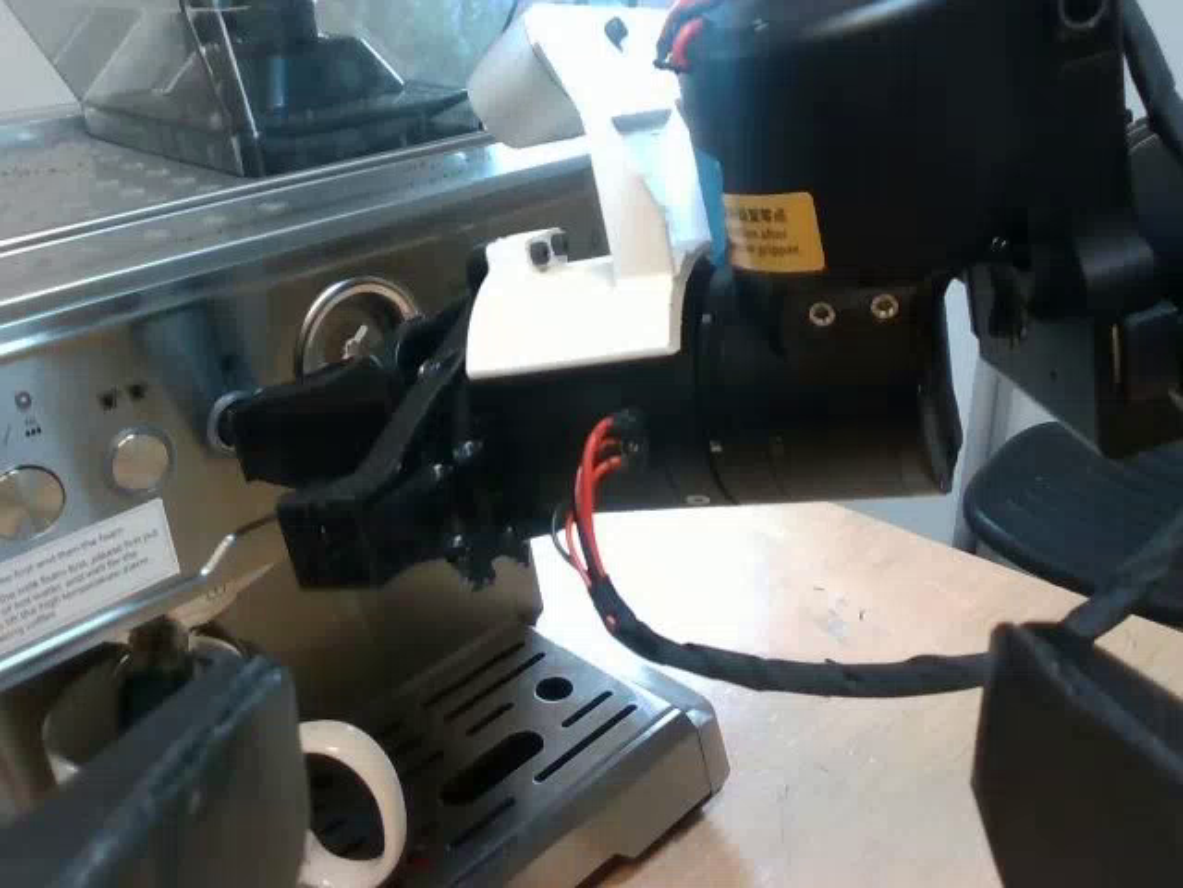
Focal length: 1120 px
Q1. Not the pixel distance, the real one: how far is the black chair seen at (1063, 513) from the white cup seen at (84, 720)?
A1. From the black chair seen at (1063, 513) to the white cup seen at (84, 720) it is 98.1 centimeters.

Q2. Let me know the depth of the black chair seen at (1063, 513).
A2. The scene depth at the black chair seen at (1063, 513) is 113.5 centimeters.

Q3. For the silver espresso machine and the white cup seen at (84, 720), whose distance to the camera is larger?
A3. Between the silver espresso machine and the white cup seen at (84, 720), the more distant from the lens is the white cup.

